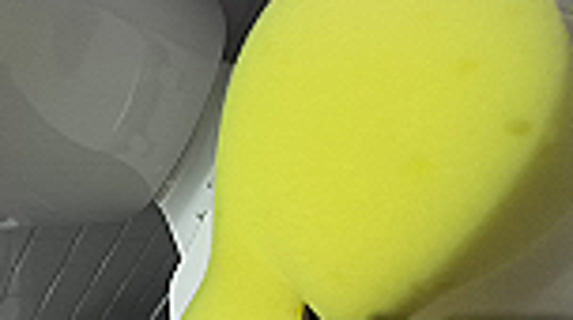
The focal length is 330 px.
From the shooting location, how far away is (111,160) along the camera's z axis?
367 mm

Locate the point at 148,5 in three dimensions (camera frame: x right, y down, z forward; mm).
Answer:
(-137, -154, 326)

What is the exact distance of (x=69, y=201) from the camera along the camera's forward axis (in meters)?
0.38

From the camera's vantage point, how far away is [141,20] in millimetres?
322

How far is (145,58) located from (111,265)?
1.988 ft

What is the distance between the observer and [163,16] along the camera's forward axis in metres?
0.34

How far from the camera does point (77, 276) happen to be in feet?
2.35

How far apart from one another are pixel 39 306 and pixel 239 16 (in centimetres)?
75.2

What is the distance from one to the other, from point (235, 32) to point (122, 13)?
255mm

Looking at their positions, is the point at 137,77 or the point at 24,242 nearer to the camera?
the point at 137,77

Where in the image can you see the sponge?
(393, 156)

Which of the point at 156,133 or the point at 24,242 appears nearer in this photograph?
the point at 156,133

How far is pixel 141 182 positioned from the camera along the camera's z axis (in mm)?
408

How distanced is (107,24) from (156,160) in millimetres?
158

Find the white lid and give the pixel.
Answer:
(190,242)

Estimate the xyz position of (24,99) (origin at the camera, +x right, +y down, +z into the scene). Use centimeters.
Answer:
(-23.3, -5.4, 28.6)

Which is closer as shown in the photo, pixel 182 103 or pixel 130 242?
pixel 182 103

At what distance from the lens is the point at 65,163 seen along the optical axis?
343 mm

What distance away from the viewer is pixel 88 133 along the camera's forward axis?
1.101ft
